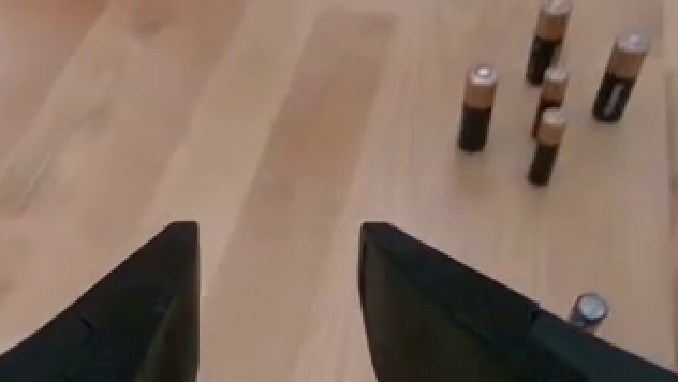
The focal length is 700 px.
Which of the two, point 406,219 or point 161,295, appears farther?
point 406,219

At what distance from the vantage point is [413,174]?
349 millimetres

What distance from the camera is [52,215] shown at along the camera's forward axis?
0.340 m

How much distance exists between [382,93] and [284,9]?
94mm

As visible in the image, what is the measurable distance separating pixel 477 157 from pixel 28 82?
0.263m

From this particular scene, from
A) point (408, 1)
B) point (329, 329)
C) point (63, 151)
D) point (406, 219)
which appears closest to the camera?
point (329, 329)

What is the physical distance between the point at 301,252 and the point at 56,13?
248 mm

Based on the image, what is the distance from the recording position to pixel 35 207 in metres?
0.344

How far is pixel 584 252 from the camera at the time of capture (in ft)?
1.058

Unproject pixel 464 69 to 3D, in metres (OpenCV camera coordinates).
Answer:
(0.066, -0.066, 0.389)

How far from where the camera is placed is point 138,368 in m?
0.062

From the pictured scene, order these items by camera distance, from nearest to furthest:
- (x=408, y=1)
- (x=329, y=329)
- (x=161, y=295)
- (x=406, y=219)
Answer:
(x=161, y=295)
(x=329, y=329)
(x=406, y=219)
(x=408, y=1)

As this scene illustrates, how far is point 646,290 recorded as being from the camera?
31.2 centimetres

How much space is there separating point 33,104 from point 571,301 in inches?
11.82

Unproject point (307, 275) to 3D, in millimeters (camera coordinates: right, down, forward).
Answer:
(-15, 38, 318)

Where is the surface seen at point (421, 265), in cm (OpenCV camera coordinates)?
(1.0, 0.9, 9.2)

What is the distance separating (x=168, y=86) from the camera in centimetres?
39.0

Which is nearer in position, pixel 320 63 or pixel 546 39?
pixel 546 39

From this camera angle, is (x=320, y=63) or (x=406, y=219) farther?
(x=320, y=63)

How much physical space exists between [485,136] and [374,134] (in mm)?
54

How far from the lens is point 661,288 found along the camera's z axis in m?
0.312

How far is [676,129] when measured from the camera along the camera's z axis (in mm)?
360

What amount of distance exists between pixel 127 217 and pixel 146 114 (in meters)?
0.070
